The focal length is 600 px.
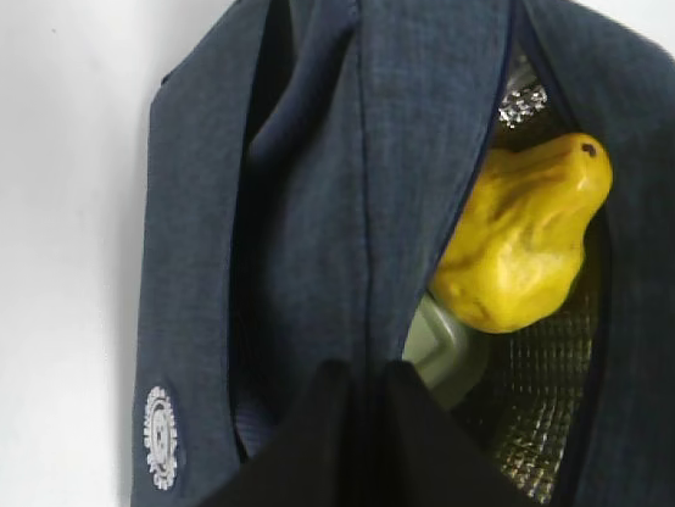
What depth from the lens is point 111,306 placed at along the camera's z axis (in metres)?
0.31

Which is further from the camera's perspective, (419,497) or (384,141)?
(384,141)

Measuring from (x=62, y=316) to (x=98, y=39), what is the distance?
144 millimetres

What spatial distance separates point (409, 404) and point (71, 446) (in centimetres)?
25.8

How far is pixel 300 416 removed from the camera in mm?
93

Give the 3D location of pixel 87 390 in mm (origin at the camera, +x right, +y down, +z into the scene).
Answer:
(-124, 68, 305)

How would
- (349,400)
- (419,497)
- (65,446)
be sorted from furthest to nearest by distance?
(65,446)
(349,400)
(419,497)

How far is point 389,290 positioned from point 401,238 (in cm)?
1.0

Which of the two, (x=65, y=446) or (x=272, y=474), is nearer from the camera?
(x=272, y=474)

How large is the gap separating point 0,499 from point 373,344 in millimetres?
265

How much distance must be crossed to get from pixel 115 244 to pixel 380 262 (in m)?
0.24

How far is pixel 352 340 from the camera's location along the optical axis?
0.11 meters

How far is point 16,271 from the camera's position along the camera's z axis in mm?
304

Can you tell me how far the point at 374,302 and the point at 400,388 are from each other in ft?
0.05

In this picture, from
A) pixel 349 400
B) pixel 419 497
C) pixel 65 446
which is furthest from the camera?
pixel 65 446

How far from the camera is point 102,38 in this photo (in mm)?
319

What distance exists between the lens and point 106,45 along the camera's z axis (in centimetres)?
31.9

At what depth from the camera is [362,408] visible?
0.355ft

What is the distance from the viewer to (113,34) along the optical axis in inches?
12.63

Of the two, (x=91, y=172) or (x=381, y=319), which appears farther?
(x=91, y=172)

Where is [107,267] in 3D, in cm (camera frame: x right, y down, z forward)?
(-11.8, 0.7, 31.3)

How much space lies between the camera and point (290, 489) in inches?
2.87

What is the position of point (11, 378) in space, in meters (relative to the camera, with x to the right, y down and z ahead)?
(-0.157, 0.060, 0.297)
